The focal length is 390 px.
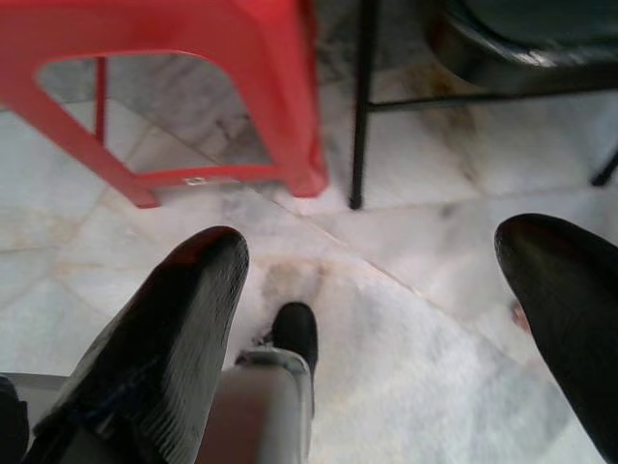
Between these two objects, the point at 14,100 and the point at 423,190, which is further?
the point at 423,190

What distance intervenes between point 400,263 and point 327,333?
16.4cm

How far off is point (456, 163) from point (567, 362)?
0.631m

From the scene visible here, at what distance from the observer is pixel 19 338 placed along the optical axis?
64.4 cm

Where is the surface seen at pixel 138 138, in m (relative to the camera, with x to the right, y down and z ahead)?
(-0.304, -0.160, 0.682)

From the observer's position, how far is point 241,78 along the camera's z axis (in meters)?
0.308

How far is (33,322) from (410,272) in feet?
2.074

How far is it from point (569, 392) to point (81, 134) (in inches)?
18.27

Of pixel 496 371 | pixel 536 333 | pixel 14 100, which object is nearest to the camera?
pixel 536 333

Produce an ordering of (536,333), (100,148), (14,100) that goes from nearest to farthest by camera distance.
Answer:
(536,333) < (14,100) < (100,148)

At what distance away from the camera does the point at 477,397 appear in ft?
1.994

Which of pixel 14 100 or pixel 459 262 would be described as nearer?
pixel 14 100

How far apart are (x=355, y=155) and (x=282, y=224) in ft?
0.588

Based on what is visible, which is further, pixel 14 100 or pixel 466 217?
pixel 466 217

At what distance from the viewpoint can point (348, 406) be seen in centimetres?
61.0

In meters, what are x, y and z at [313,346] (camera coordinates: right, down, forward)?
(0.003, 0.176, 0.591)

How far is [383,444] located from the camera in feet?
1.973

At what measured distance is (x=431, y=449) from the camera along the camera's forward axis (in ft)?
1.966

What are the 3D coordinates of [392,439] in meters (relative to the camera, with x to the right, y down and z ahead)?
(0.125, 0.323, 0.602)

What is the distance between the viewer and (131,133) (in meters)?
0.683

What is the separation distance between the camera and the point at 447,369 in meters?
0.614

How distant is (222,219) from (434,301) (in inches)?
14.67

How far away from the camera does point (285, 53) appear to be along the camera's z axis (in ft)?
0.970
